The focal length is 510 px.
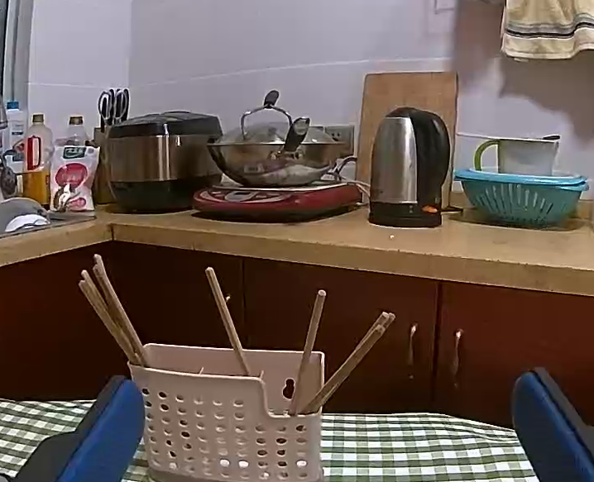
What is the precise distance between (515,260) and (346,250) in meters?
0.264

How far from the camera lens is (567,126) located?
1.089 metres

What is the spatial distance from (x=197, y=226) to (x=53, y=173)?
0.563 meters

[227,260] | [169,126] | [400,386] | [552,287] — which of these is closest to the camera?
[552,287]

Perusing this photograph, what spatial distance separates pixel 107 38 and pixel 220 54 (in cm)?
47.4

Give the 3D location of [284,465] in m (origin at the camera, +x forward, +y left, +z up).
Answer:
(0.458, 0.014, -0.217)

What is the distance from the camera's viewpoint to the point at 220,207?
105.2 centimetres

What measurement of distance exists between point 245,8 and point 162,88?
16.48 inches

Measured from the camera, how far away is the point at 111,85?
1.697 m

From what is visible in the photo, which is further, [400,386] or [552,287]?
[400,386]

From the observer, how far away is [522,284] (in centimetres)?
66.6

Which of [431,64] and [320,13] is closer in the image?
[431,64]

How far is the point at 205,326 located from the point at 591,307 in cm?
70.2

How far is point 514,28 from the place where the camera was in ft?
3.452

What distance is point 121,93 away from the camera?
1353mm

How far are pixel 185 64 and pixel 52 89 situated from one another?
0.460m

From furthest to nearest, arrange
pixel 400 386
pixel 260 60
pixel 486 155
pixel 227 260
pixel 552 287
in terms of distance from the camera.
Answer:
pixel 260 60 > pixel 486 155 > pixel 227 260 > pixel 400 386 > pixel 552 287

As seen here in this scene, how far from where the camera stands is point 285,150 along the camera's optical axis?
98.6 cm

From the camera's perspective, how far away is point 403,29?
125.4 cm

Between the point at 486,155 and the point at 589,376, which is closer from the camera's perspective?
the point at 589,376

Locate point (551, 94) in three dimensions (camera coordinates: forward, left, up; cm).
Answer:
(109.3, -61.6, 36.1)

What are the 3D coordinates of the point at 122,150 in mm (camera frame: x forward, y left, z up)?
(1167, 424, 219)

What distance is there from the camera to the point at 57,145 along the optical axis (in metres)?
1.319
